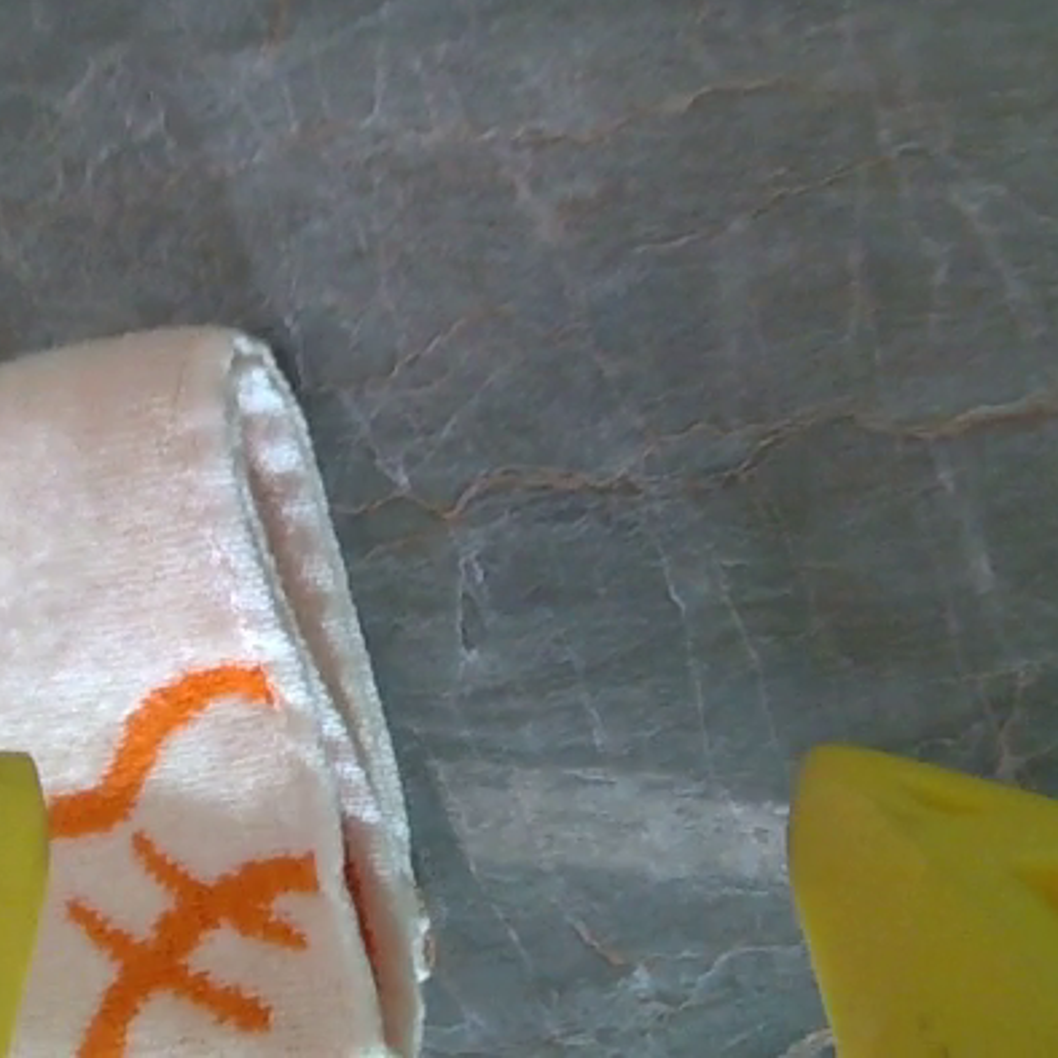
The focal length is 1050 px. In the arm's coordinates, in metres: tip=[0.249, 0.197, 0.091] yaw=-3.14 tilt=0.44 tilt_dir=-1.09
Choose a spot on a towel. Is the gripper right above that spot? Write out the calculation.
Towel: pixel (65, 554)
Where the gripper would land: (519, 594)
Gap right in the image ≈ -0.066 m
Gap up in the image ≈ 0.008 m
Image right, in the arm's axes = (cos(yaw), sin(yaw)) = (cos(-3.14), sin(-3.14)) = (-1.000, -0.002)
Image up, in the arm's axes = (-sin(yaw), cos(yaw)) = (0.002, -1.000)
Move = gap right * image right + gap up * image up = -0.066 * (-1.000, -0.002) + 0.008 * (0.002, -1.000) = (0.066, -0.008) m
Goal = tip + move = (0.249, 0.197) + (0.066, -0.008) = (0.315, 0.189) m
Distance to move = sqrt(0.066^2 + (-0.008)^2) = 0.066 m
Lined up (within 0.02 m)? 0.066 >= 0.02, so no
